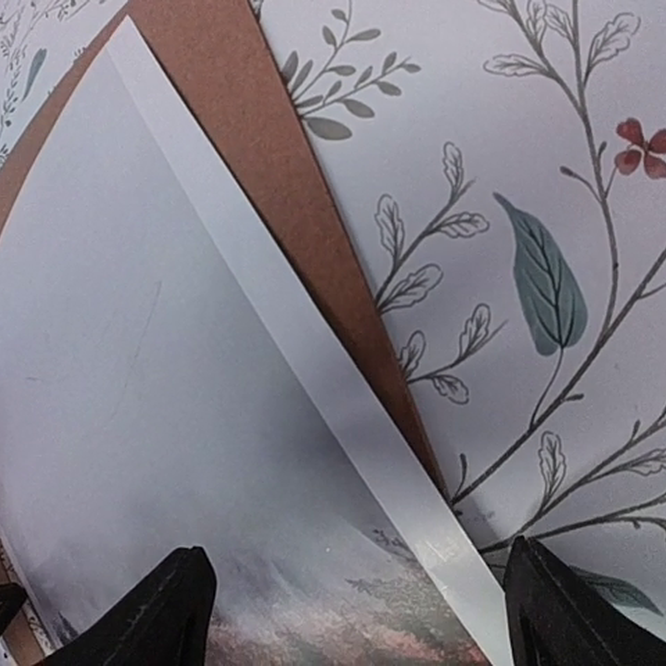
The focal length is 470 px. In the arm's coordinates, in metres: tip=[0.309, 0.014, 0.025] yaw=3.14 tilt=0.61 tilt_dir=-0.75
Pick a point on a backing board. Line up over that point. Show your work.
Backing board: pixel (237, 97)
Going straight down, the gripper lands at: (389, 537)
Offset right in the image ≈ -0.043 m
Offset up in the image ≈ 0.119 m
Image right, in the arm's axes = (cos(yaw), sin(yaw)) = (cos(3.14), sin(3.14)) = (-1.000, 0.002)
Image up, in the arm's axes = (-sin(yaw), cos(yaw)) = (-0.002, -1.000)
Move = offset right * image right + offset up * image up = -0.043 * (-1.000, 0.002) + 0.119 * (-0.002, -1.000) = (0.043, -0.119) m
Target = tip + move = (0.309, 0.014) + (0.043, -0.119) = (0.352, -0.105) m
Distance to move = sqrt(0.043^2 + (-0.119)^2) = 0.127 m
Lined up before moving (within 0.02 m)? 0.127 >= 0.02, so no
